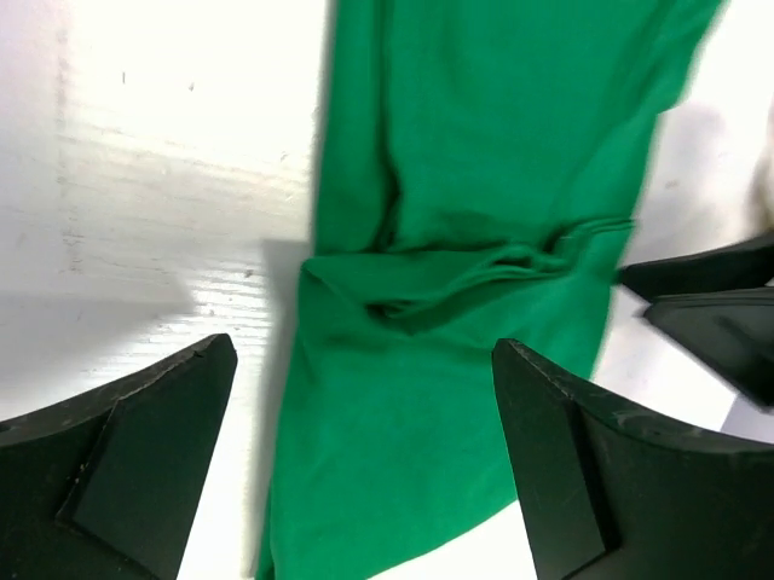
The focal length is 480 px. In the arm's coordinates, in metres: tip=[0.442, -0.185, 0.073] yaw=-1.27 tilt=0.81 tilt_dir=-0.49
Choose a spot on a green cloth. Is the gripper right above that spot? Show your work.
Green cloth: pixel (490, 129)
Spot straight below the gripper: (300, 309)
Gap right in the image ≈ 0.091 m
Gap up in the image ≈ 0.064 m
Image right, in the arm's axes = (cos(yaw), sin(yaw)) = (cos(-1.27), sin(-1.27)) = (0.296, -0.955)
Image up, in the arm's axes = (-sin(yaw), cos(yaw)) = (0.955, 0.296)
Move = gap right × image right + gap up × image up = 0.091 × (0.296, -0.955) + 0.064 × (0.955, 0.296) = (0.088, -0.068) m
New position = tip + move = (0.442, -0.185) + (0.088, -0.068) = (0.530, -0.253) m
Distance to move = √(0.088² + (-0.068)²) = 0.111 m
Lined up (within 0.02 m)? 0.111 ≥ 0.02, so no
